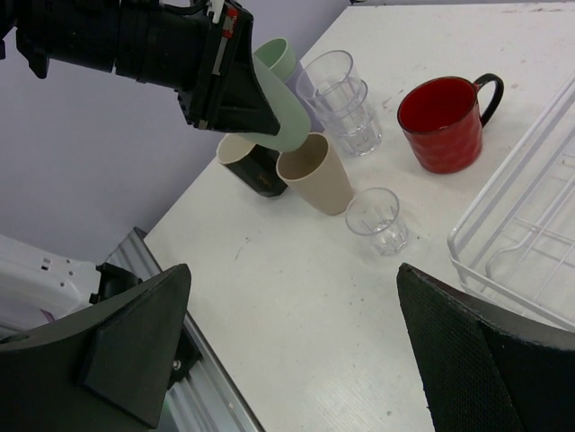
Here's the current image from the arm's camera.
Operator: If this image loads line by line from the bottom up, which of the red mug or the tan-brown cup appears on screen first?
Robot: the tan-brown cup
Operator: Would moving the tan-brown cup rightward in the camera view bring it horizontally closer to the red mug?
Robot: yes
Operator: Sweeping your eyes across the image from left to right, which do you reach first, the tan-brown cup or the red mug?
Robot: the tan-brown cup
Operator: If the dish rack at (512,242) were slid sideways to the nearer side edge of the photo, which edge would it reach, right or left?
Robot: right
